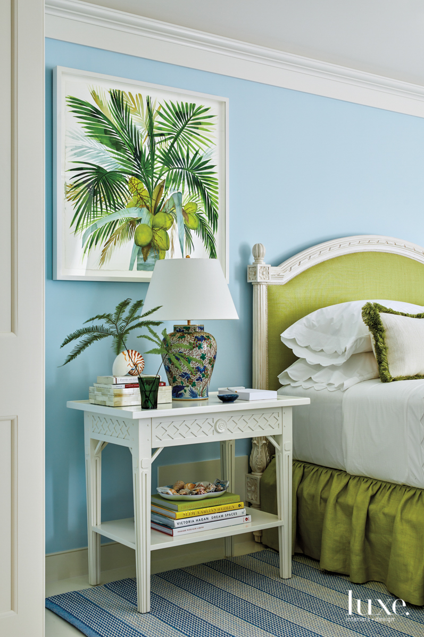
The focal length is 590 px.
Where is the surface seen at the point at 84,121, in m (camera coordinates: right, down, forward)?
(-0.54, -0.84, 2.51)

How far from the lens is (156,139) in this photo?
2.69 metres

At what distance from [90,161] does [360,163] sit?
5.24 feet

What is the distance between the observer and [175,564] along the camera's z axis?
2.56 m

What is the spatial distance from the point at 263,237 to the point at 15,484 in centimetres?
178

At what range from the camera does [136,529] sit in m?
2.03

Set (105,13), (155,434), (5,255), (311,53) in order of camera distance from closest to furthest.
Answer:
(5,255), (155,434), (105,13), (311,53)

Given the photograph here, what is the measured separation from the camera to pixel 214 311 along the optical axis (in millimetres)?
2285

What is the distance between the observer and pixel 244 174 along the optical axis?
293cm

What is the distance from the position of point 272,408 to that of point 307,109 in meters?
1.69

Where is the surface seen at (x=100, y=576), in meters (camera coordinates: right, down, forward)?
(-0.45, 1.05, 2.41)

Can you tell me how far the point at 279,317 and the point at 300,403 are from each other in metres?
0.61

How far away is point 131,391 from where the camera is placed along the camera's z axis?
7.12ft

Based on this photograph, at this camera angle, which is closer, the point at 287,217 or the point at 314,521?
the point at 314,521

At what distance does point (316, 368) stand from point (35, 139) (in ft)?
5.30

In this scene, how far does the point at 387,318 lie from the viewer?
2.52 metres

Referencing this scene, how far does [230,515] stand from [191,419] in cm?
43

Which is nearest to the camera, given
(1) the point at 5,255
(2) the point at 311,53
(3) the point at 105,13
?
(1) the point at 5,255

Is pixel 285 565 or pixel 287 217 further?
pixel 287 217

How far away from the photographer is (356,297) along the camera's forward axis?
317cm

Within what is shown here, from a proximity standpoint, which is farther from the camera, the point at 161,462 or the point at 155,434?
the point at 161,462

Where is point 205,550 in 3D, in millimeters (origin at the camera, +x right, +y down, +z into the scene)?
(-32, 1067, 2715)

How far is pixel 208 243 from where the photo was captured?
280cm
